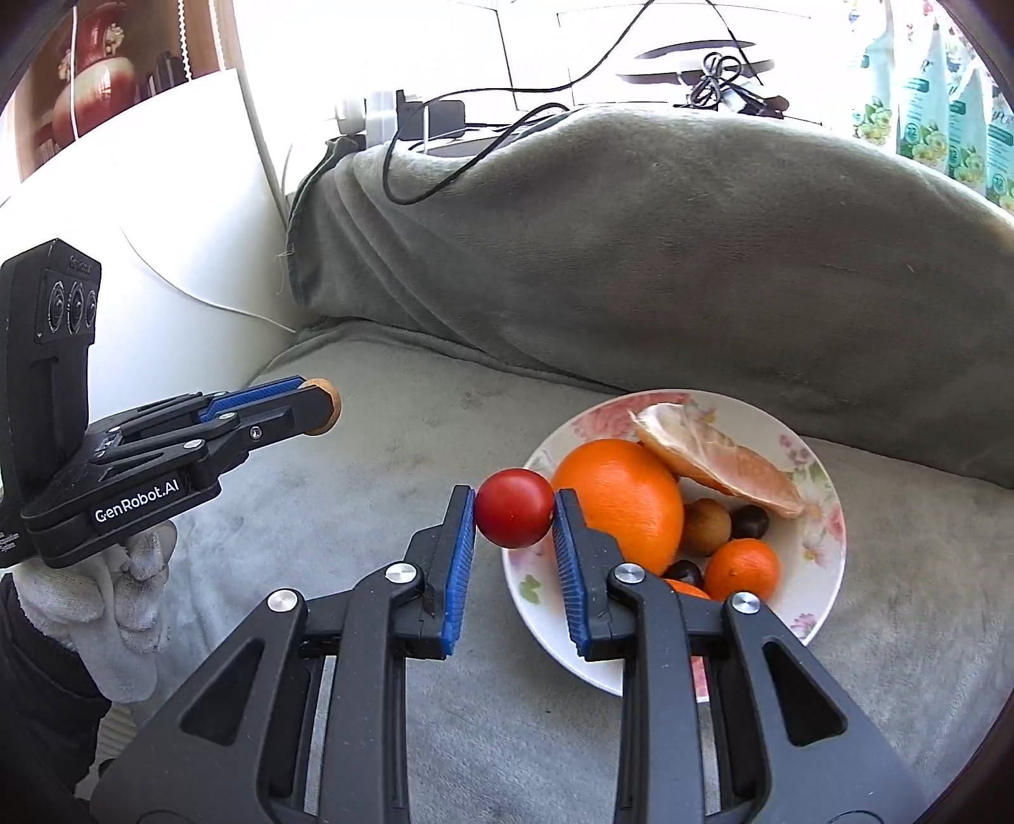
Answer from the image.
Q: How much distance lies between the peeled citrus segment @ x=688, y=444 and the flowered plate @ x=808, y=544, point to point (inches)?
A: ~3.6 inches
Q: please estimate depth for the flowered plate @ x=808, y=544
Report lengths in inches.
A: ~5.6 inches
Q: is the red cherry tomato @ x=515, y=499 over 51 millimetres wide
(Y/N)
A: N
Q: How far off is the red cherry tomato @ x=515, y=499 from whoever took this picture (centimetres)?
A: ~10.8 centimetres
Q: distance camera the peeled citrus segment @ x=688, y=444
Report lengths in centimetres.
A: ~15.4 centimetres
